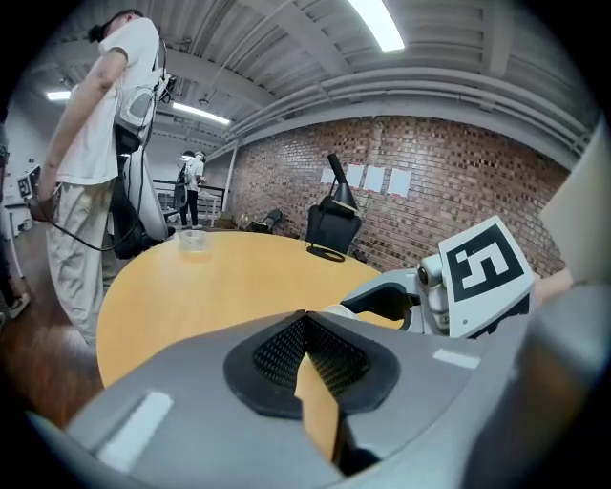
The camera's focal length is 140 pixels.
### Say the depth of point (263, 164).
3004 millimeters.

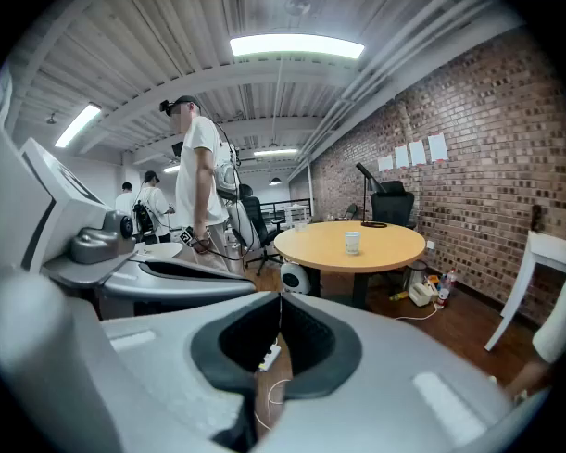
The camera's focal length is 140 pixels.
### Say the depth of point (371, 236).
798 millimeters.

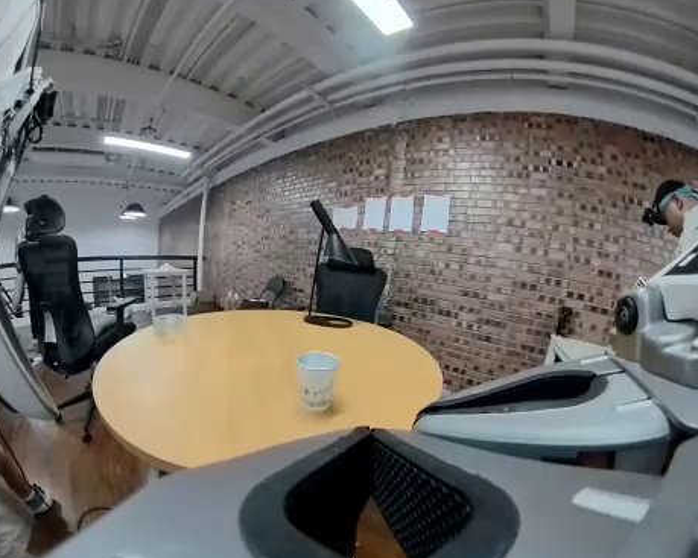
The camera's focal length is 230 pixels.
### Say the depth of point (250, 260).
3362 millimeters.

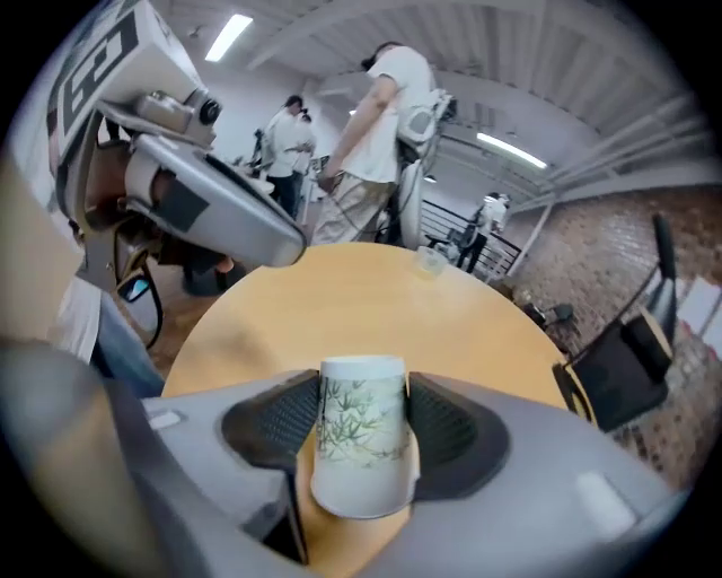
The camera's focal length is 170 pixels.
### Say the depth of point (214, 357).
152 millimeters.

